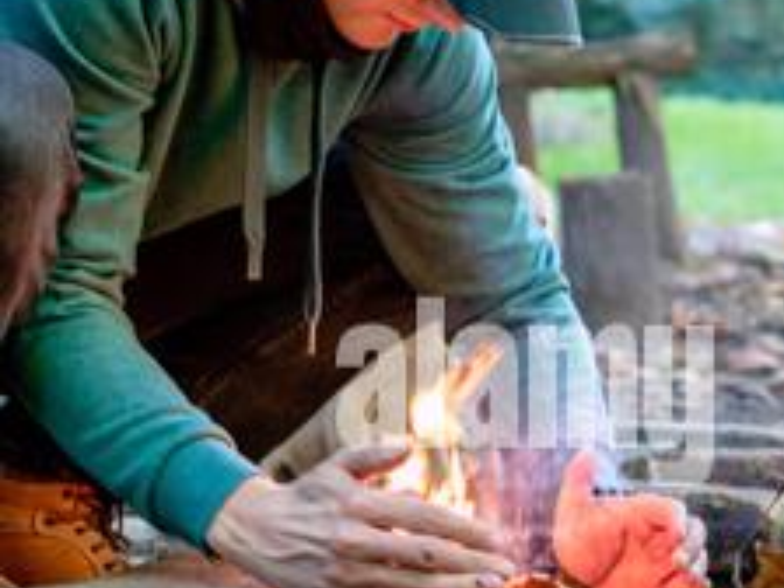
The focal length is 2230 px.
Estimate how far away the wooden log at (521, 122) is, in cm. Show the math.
Opposite edges: (514, 83), (525, 166)
True size ≈ 27.4 cm
Apparent size = √((525 − 514)² + (166 − 83)²) = 84 px
Distance = focal length × true size ÷ apparent size = 2230 × 27.4 ÷ 84 = 727.4 cm
